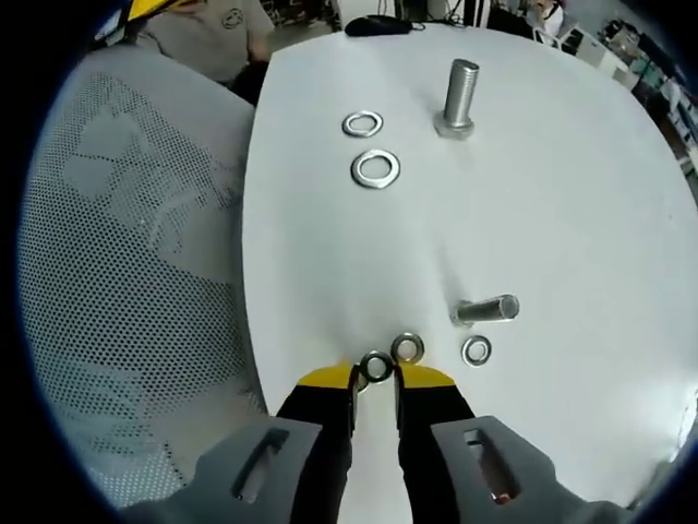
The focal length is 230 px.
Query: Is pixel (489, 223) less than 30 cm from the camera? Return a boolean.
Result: true
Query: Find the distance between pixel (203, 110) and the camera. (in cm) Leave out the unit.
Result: 15.7
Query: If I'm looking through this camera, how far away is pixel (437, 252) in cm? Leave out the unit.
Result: 13.9
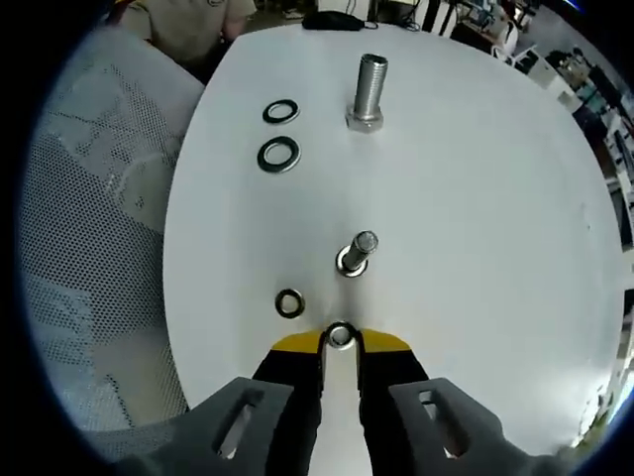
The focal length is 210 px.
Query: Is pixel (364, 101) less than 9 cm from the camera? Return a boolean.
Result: false
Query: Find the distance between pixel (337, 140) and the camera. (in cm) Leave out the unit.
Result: 16.0
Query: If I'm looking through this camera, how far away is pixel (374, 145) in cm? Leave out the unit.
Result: 15.9
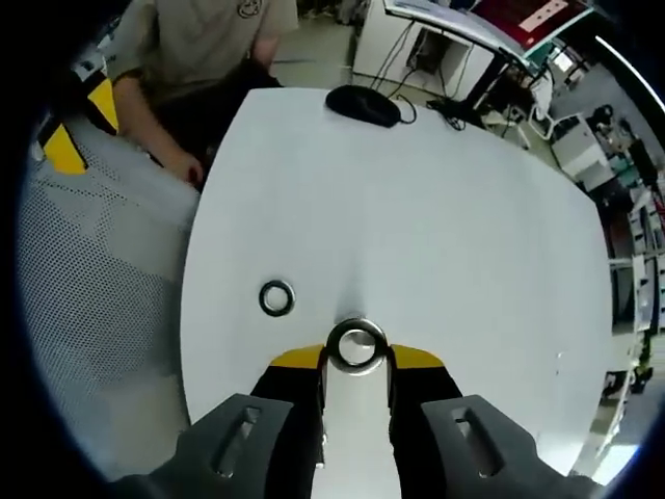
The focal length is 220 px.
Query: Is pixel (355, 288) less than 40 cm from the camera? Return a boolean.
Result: true
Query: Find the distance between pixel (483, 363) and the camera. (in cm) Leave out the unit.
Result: 21.6
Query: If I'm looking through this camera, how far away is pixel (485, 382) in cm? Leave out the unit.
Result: 20.9
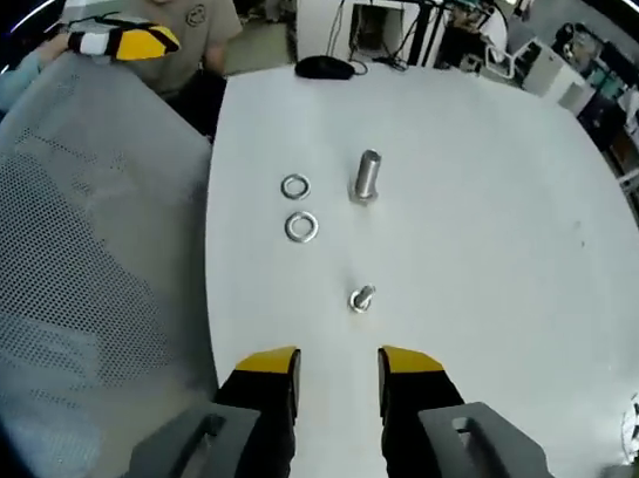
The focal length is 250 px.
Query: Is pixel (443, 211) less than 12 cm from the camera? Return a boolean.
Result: false
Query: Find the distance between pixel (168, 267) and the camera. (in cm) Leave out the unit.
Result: 24.1
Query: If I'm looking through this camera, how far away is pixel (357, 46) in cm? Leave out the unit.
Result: 184.9
